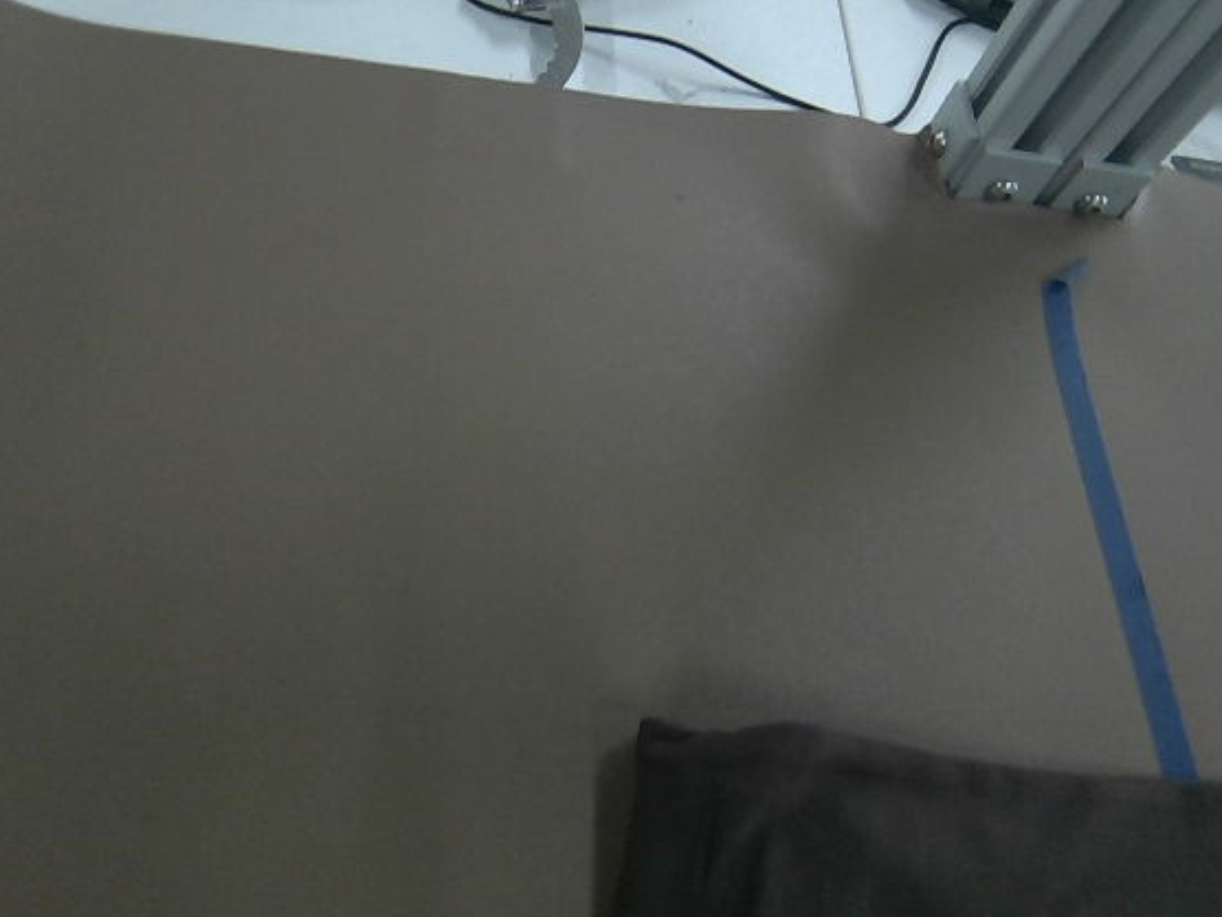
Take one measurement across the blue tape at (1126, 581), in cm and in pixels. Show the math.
Actual span ≈ 15.5 cm
Edge pixels: (1060, 273), (1171, 778)
Apparent span = √((1171 − 1060)² + (778 − 273)²) = 517 px
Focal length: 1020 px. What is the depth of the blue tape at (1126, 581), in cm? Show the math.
Depth = focal length × actual span ÷ apparent span = 1020 × 15.5 ÷ 517 = 30.6 cm
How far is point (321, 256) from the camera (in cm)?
28.4
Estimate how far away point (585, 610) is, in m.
0.246
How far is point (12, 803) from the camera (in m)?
0.204
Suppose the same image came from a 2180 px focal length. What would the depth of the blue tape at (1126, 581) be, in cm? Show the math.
Depth = focal length × actual span ÷ apparent span = 2180 × 15.5 ÷ 517 = 65.4 cm
